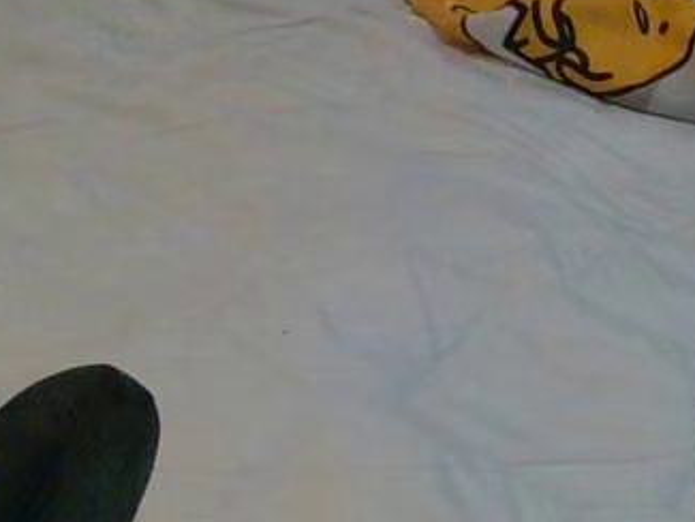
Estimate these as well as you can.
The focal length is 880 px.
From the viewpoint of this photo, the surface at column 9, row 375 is 42.2 cm away.
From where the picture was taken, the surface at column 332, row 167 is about 56.2 cm away.
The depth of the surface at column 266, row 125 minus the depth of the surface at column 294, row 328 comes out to 16.8 cm.
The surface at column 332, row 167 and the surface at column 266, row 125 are 7.4 cm apart.
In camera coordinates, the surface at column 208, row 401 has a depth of 40.4 cm.
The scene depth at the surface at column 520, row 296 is 45.4 cm.
